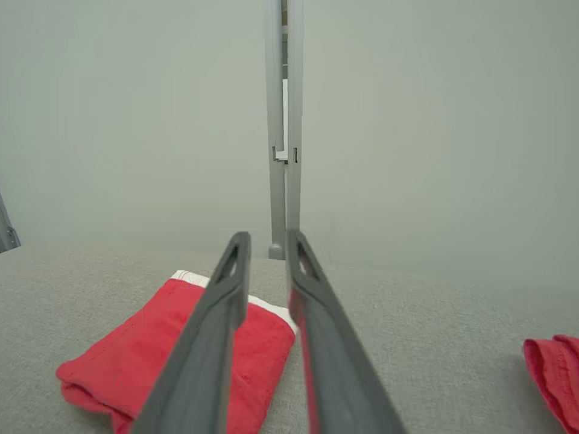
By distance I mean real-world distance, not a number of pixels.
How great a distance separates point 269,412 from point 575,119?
0.750 meters

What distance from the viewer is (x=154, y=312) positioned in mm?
276

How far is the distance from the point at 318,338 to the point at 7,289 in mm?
536

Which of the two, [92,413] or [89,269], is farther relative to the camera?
[89,269]

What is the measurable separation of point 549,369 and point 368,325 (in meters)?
0.150

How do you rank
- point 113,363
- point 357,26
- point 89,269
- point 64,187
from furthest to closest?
point 64,187 → point 357,26 → point 89,269 → point 113,363

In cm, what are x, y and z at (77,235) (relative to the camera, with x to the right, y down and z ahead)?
(-71.9, 6.5, 93.5)

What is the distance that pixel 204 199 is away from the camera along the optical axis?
31.95 inches

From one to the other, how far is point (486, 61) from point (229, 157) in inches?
22.42

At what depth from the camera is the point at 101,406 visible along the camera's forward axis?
0.198 metres

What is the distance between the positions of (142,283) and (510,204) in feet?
2.427

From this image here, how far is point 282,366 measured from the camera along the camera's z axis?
0.263m

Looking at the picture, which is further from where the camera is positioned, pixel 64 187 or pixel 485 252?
pixel 64 187

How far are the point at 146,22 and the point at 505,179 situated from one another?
881 mm

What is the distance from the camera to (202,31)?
0.658 m

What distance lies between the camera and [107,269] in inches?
17.27

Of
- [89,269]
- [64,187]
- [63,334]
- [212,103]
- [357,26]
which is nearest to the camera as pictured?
[63,334]

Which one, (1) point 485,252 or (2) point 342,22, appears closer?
(2) point 342,22

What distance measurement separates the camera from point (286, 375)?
27.1cm

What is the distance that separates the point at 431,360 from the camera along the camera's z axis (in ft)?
0.969

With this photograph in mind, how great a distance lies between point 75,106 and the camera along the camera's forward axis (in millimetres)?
779

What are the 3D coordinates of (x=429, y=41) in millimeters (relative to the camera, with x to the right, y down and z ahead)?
(269, -339, 593)

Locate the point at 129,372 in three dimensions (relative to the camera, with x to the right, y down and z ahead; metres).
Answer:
(-0.122, 0.120, 0.215)
